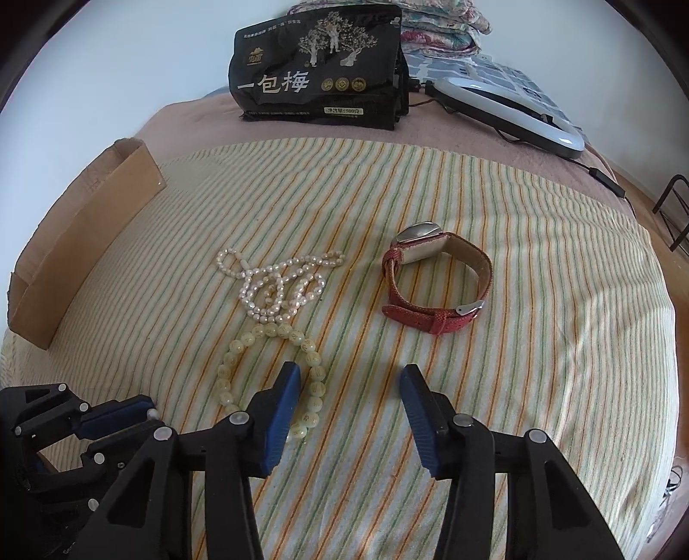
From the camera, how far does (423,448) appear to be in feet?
0.26

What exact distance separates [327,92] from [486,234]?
0.23 m

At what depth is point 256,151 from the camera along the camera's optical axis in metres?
0.23

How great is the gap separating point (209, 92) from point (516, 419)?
37.65 inches

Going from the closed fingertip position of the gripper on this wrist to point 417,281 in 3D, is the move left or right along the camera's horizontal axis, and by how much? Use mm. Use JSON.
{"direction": "right", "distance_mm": 39}

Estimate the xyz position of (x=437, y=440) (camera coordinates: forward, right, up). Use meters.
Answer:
(0.070, 0.028, -0.043)

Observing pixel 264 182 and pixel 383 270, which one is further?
pixel 264 182

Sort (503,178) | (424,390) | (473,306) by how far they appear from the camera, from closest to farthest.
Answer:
(424,390), (473,306), (503,178)

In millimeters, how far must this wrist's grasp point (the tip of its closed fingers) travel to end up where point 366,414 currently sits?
24

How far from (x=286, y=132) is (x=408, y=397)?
296 mm

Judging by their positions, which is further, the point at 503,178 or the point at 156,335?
the point at 503,178

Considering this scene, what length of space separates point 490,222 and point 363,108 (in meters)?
0.19

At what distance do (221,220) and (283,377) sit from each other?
0.14 metres

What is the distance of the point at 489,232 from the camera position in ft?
0.51

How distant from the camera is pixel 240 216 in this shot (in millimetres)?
184

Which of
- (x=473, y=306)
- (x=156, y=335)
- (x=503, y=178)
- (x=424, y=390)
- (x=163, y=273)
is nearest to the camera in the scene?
(x=424, y=390)

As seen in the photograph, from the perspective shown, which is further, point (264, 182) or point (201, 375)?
point (264, 182)

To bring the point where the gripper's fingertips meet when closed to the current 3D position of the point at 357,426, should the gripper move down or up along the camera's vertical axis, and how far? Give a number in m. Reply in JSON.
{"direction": "down", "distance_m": 0.022}

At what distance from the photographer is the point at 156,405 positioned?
0.12m

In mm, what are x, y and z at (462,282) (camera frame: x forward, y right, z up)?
(143, 67, 10)

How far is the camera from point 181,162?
25.2cm

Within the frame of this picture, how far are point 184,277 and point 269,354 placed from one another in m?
0.09

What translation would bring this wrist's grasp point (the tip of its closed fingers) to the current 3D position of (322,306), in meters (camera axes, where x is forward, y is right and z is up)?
(0.012, -0.014, 0.033)

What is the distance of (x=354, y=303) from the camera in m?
0.14

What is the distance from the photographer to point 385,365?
0.12 m

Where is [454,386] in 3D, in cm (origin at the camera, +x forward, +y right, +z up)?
(11.6, 5.3, -4.2)

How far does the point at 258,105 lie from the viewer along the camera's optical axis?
0.880ft
